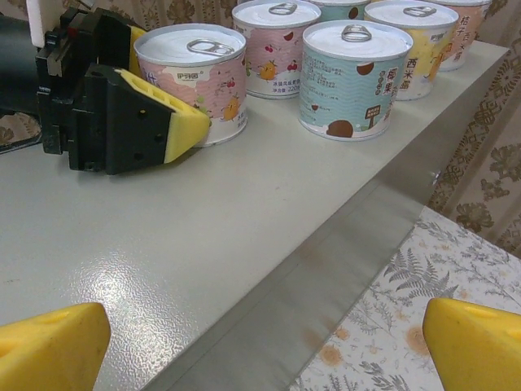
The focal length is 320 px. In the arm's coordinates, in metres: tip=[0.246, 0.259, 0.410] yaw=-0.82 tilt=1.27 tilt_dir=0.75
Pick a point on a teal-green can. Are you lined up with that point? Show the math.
Teal-green can: pixel (344, 12)
Going straight down, the gripper lands at: (265, 372)
Offset right in the image ≈ 0.077 m
Offset up in the image ≈ 0.281 m
Image right, in the arm's axes = (cos(yaw), sin(yaw)) = (cos(-0.82), sin(-0.82)) = (0.682, -0.731)
Image up, in the arm's axes = (-sin(yaw), cos(yaw)) = (0.731, 0.682)
Move = offset right × image right + offset up × image up = 0.077 × (0.682, -0.731) + 0.281 × (0.731, 0.682) = (0.258, 0.135) m
New position = tip + move = (0.246, 0.259) + (0.258, 0.135) = (0.504, 0.394) m
Length of the move = √(0.258² + 0.135²) = 0.291 m
Lined up (within 0.02 m)? 0.291 ≥ 0.02, so no
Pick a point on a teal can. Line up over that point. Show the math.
Teal can: pixel (353, 61)
Going straight down, the gripper lands at: (265, 372)
Offset right in the image ≈ 0.057 m
Offset up in the image ≈ 0.158 m
Image right, in the arm's axes = (cos(yaw), sin(yaw)) = (cos(-0.82), sin(-0.82)) = (0.682, -0.731)
Image up, in the arm's axes = (-sin(yaw), cos(yaw)) = (0.731, 0.682)
Move = offset right × image right + offset up × image up = 0.057 × (0.682, -0.731) + 0.158 × (0.731, 0.682) = (0.154, 0.066) m
New position = tip + move = (0.246, 0.259) + (0.154, 0.066) = (0.400, 0.325) m
Length of the move = √(0.154² + 0.066²) = 0.168 m
Lined up already (within 0.02 m)? 0.168 ≥ 0.02, so no
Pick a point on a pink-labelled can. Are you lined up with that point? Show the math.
Pink-labelled can: pixel (470, 26)
Going straight down, the gripper lands at: (265, 372)
Offset right in the image ≈ 0.199 m
Offset up in the image ≈ 0.282 m
Image right, in the arm's axes = (cos(yaw), sin(yaw)) = (cos(-0.82), sin(-0.82)) = (0.682, -0.731)
Image up, in the arm's axes = (-sin(yaw), cos(yaw)) = (0.731, 0.682)
Move = offset right × image right + offset up × image up = 0.199 × (0.682, -0.731) + 0.282 × (0.731, 0.682) = (0.342, 0.047) m
New position = tip + move = (0.246, 0.259) + (0.342, 0.047) = (0.588, 0.306) m
Length of the move = √(0.342² + 0.047²) = 0.345 m
Lined up (within 0.02 m)? 0.345 ≥ 0.02, so no
